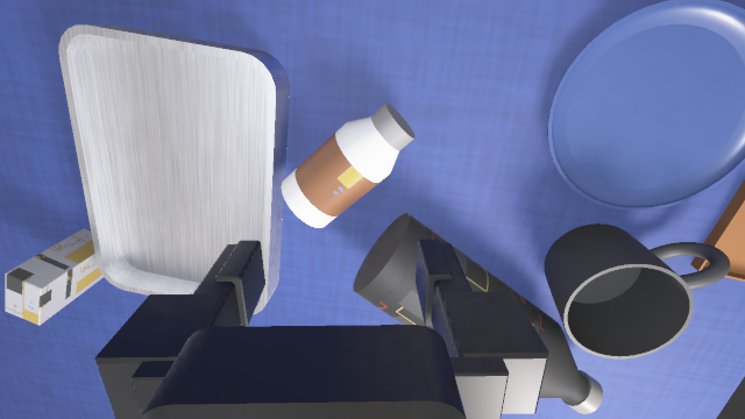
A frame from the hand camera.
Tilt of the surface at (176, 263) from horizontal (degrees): 0
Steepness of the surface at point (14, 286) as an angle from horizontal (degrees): 0
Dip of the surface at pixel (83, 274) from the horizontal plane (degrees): 90
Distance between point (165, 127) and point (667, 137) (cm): 36.0
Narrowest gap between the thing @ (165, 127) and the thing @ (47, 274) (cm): 0.6
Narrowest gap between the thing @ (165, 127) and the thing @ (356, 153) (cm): 0.7
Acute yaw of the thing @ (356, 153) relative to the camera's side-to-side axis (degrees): 42
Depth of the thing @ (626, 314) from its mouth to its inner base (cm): 5.5
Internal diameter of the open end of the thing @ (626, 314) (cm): 7.2
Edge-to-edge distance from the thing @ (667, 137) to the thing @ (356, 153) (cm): 8.9
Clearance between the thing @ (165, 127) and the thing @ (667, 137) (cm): 18.0
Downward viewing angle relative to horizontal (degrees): 65
